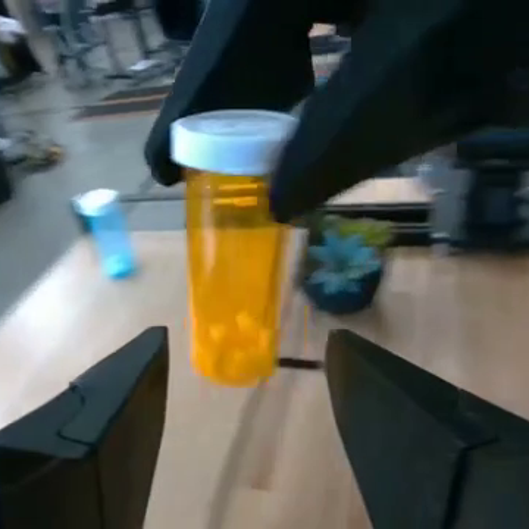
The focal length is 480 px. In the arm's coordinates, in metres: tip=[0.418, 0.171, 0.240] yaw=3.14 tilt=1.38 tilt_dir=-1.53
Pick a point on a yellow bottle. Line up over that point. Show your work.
Yellow bottle: at (241, 256)
Going straight down, the gripper lands: below the picture
Gap right in the picture: about 0.000 m
Gap up in the picture: about 0.018 m
Picture right, in the arm's axes = (cos(yaw), sin(yaw)) = (cos(3.14), sin(3.14)) = (-1.000, 0.002)
Picture up, in the arm's axes = (-sin(yaw), cos(yaw)) = (-0.002, -1.000)
Move = gap right * picture right + gap up * picture up = 0.000 * (-1.000, 0.002) + 0.018 * (-0.002, -1.000) = (0.000, -0.018) m
New position = tip + move = (0.418, 0.171) + (0.000, -0.018) = (0.418, 0.153) m
Length of the move = sqrt(0.000^2 + (-0.018)^2) = 0.018 m
Already lined up (within 0.02 m)? 0.018 < 0.02, so yes
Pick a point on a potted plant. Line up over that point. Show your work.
Potted plant: at (346, 249)
Going straight down, the gripper lands: below the picture
Gap right in the picture: about 0.078 m
Gap up in the picture: about 0.290 m
Picture right, in the arm's axes = (cos(yaw), sin(yaw)) = (cos(3.14), sin(3.14)) = (-1.000, 0.002)
Picture up, in the arm's axes = (-sin(yaw), cos(yaw)) = (-0.002, -1.000)
Move = gap right * picture right + gap up * picture up = 0.078 * (-1.000, 0.002) + 0.290 * (-0.002, -1.000) = (-0.079, -0.290) m
New position = tip + move = (0.418, 0.171) + (-0.079, -0.290) = (0.339, -0.119) m
Length of the move = sqrt((-0.079)^2 + (-0.290)^2) = 0.301 m
Already lined up (within 0.02 m)? 0.301 >= 0.02, so no
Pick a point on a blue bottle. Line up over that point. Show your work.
Blue bottle: at (97, 204)
Going straight down, the gripper lands: below the picture
Gap right in the picture: about -0.101 m
Gap up in the picture: about 0.224 m
Picture right, in the arm's axes = (cos(yaw), sin(yaw)) = (cos(3.14), sin(3.14)) = (-1.000, 0.002)
Picture up, in the arm's axes = (-sin(yaw), cos(yaw)) = (-0.002, -1.000)
Move = gap right * picture right + gap up * picture up = -0.101 * (-1.000, 0.002) + 0.224 * (-0.002, -1.000) = (0.101, -0.224) m
New position = tip + move = (0.418, 0.171) + (0.101, -0.224) = (0.519, -0.053) m
Length of the move = sqrt(0.101^2 + (-0.224)^2) = 0.246 m
Already lined up (within 0.02 m)? 0.246 >= 0.02, so no
